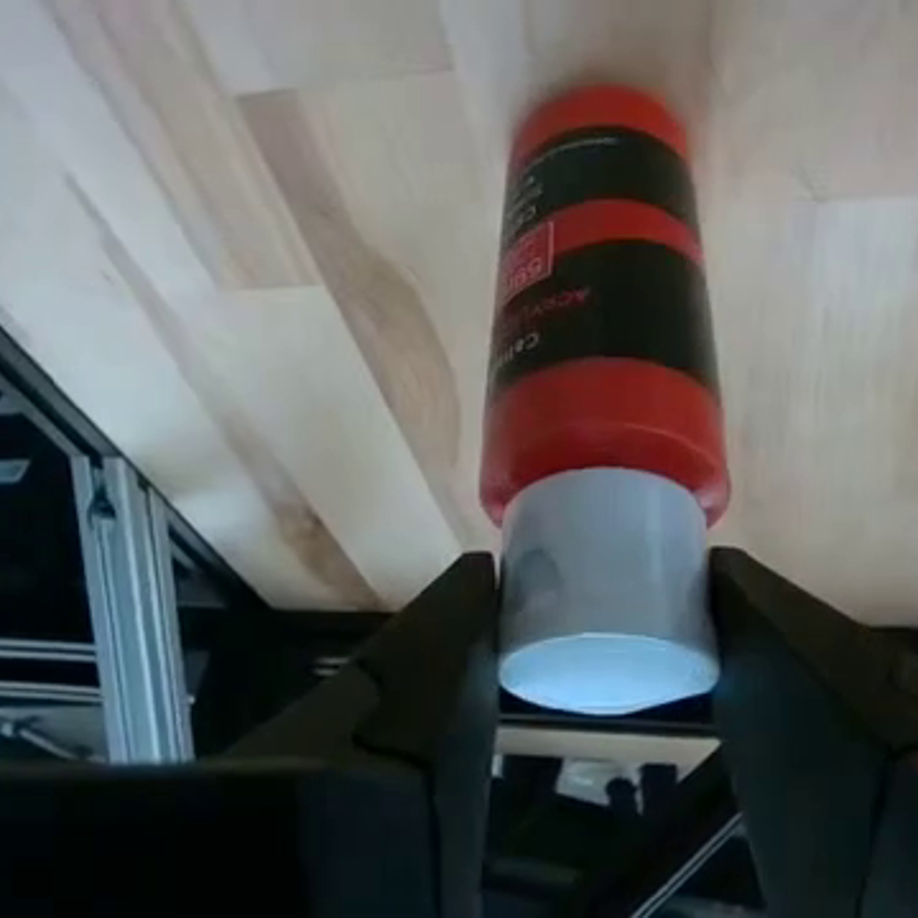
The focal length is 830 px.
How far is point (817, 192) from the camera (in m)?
0.15
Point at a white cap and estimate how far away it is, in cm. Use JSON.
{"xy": [608, 651], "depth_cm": 9.0}
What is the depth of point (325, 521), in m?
0.28
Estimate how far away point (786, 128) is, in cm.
14.6
